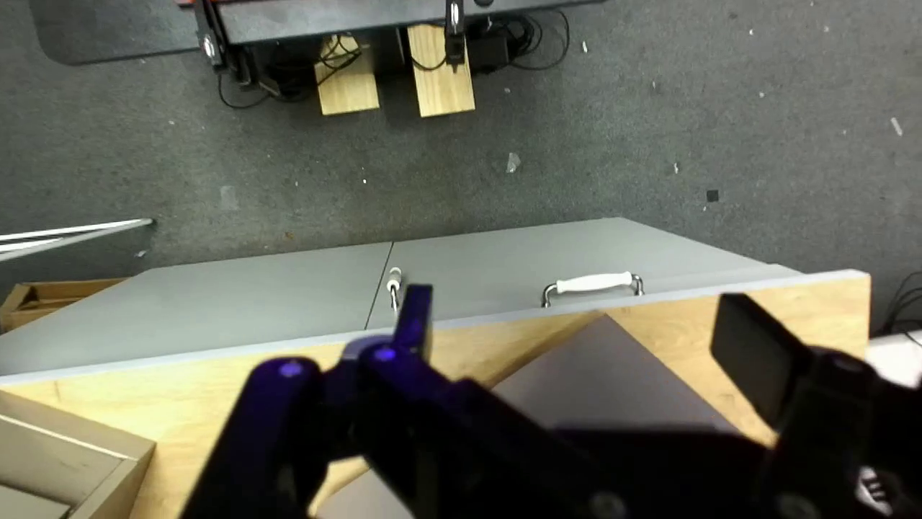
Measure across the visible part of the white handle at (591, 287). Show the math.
Actual size ≈ 13.2 cm
Endpoints: (541, 294), (642, 282)
Size in the image = √((642 - 541)² + (294 - 282)²) = 102 px
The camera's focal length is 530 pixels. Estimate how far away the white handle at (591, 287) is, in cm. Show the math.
Distance from the camera = focal length × actual size / size in the image = 530 × 13.2 / 102 = 68.6 cm
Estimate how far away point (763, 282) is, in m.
0.622
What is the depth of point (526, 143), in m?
1.580
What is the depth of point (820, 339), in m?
0.617
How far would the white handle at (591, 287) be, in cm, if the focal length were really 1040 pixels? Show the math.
Distance from the camera = focal length × actual size / size in the image = 1040 × 13.2 / 102 = 134.6 cm
